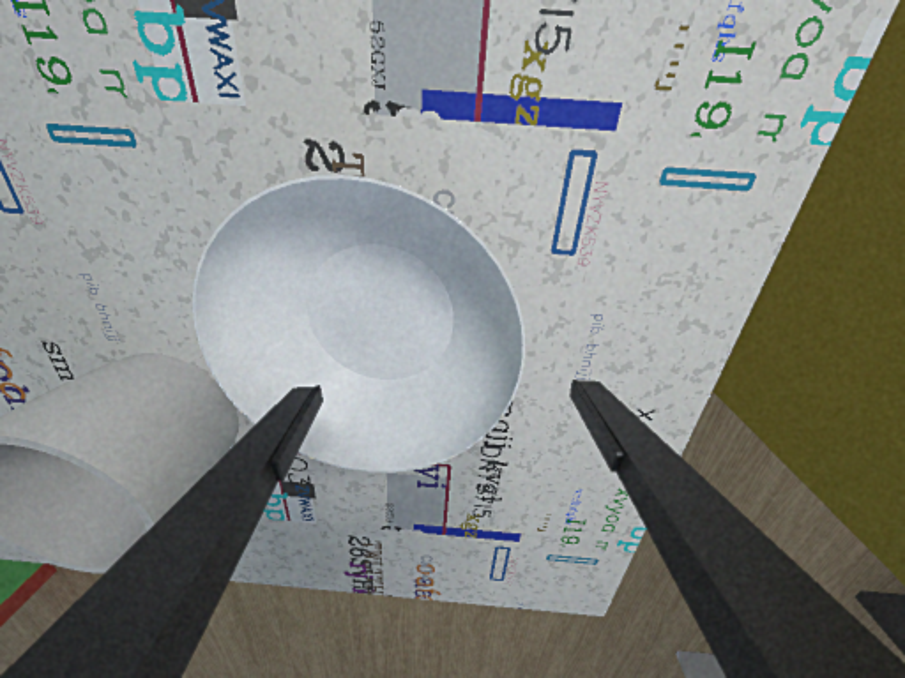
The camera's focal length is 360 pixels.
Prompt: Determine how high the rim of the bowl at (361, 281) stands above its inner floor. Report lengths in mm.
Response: 38 mm

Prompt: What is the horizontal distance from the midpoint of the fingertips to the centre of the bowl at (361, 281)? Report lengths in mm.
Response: 40 mm

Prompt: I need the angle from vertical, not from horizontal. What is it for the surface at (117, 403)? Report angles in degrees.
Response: 2°

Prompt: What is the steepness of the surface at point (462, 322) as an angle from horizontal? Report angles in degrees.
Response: 34°

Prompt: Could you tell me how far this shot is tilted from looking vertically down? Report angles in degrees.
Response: 28°

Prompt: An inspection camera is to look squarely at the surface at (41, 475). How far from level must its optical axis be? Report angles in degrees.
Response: 2°

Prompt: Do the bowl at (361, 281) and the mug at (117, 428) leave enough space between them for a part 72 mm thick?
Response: nope

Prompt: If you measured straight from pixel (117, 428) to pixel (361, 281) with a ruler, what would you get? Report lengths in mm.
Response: 127 mm

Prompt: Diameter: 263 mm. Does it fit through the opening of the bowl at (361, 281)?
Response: nope

